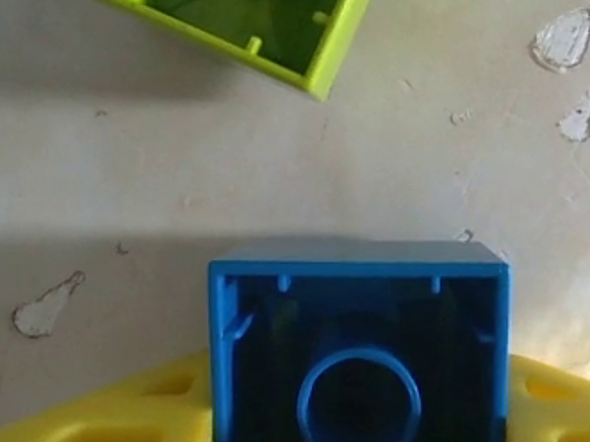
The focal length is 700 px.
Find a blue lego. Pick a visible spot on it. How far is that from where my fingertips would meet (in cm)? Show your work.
Where the fingertips would meet: pixel (359, 391), depth: about 9.4 cm
Blue lego: pixel (359, 353), depth: about 7.2 cm
Forward = object depth - fingertip depth = 7.2 - 9.4 = -2.2 cm
Right of the fingertips: about 0.0 cm
Down from the fingertips: about -1.2 cm
Total distance = sqrt(forward^2 + right^2 + down^2) = sqrt((-2.2)^2 + 0.0^2 + (-1.2)^2) = 2.5 cm
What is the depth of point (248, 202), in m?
0.097
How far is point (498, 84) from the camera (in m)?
0.097
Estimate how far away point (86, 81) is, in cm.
9.9
